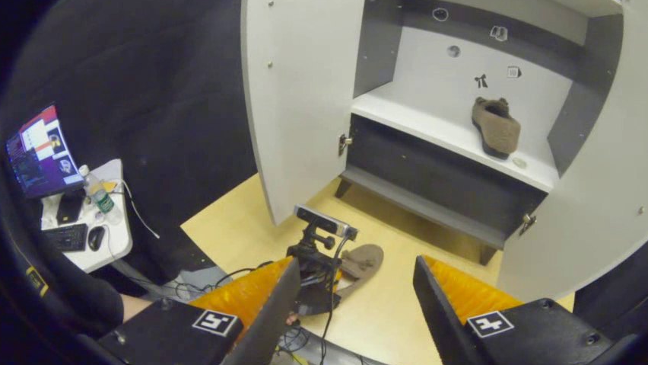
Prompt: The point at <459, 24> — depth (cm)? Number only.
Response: 43.4

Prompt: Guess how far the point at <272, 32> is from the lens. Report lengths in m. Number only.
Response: 0.253

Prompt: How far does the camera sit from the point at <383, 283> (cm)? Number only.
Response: 50.2

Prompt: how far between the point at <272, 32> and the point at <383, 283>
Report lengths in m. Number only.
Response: 0.580

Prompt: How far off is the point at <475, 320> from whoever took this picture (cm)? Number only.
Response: 6.3

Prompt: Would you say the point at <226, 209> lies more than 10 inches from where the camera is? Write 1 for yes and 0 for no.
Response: 1

